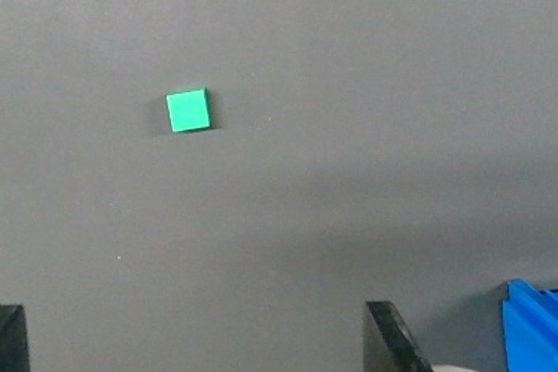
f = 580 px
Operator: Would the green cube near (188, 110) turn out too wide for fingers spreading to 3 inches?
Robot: No.
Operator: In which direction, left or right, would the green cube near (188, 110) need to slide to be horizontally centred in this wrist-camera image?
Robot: Right.
